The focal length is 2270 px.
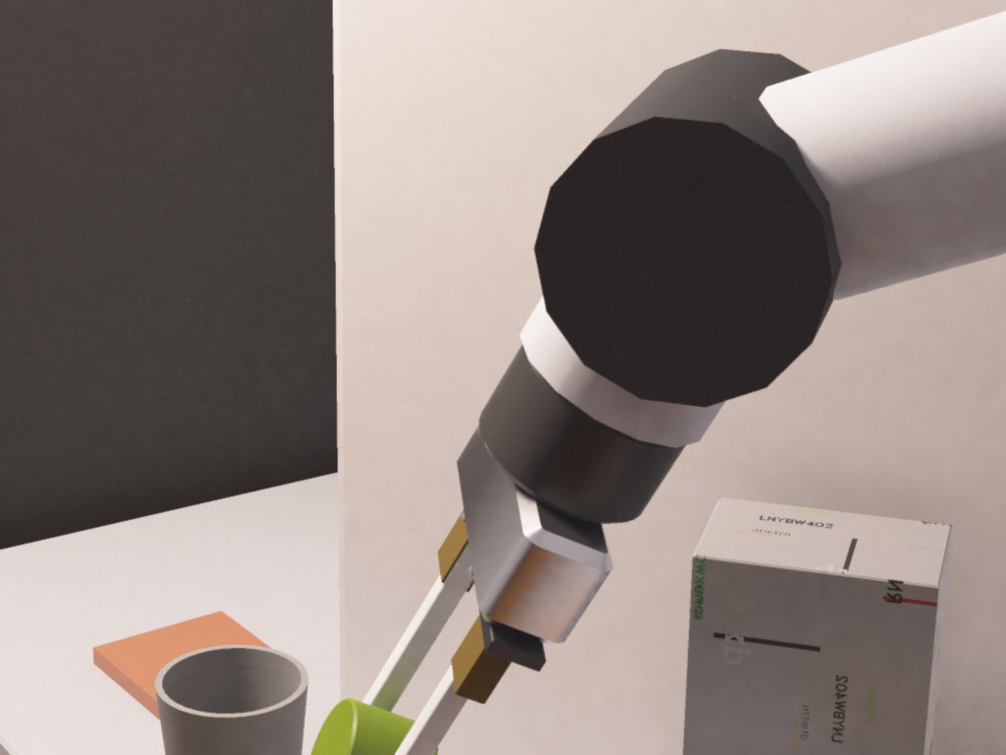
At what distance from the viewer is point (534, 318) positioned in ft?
2.61

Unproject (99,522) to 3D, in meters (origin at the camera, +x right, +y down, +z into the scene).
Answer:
(-0.248, 0.089, 1.397)

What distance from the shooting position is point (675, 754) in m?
1.06

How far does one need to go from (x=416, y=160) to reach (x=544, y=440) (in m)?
0.26

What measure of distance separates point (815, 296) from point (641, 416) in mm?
83

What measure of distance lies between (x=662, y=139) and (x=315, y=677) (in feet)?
1.79

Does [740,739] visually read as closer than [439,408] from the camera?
Yes

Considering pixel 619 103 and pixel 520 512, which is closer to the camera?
pixel 520 512

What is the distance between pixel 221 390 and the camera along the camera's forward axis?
1.42 metres

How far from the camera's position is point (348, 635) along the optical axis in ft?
3.64

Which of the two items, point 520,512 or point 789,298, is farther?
point 520,512

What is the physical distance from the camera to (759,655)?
929 mm

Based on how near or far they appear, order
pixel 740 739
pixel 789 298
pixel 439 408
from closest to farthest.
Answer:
pixel 789 298
pixel 740 739
pixel 439 408

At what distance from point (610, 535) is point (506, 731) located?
0.12m

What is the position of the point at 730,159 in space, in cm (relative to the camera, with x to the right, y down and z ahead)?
(7.2, -6.9, 71.6)

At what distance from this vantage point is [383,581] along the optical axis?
1.09 m

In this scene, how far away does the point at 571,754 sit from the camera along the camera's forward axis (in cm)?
108.5

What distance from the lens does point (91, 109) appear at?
1.31 m

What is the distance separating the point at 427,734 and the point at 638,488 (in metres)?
0.13

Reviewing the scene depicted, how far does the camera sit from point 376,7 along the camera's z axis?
3.263ft

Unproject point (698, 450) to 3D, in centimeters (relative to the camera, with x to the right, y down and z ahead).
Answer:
(8.7, 3.2, 100.9)

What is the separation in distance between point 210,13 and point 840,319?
1.707 ft

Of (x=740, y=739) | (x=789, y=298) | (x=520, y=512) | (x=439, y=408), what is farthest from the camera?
(x=439, y=408)
